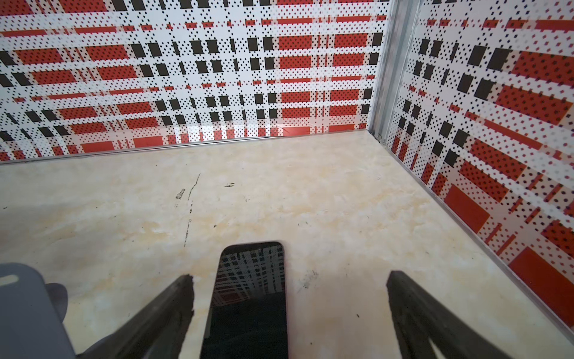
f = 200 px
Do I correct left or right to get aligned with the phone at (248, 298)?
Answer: Looks like left.
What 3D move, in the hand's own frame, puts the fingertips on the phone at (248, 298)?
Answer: Move the gripper 4.0 cm left, 9.8 cm down and 6.3 cm forward.
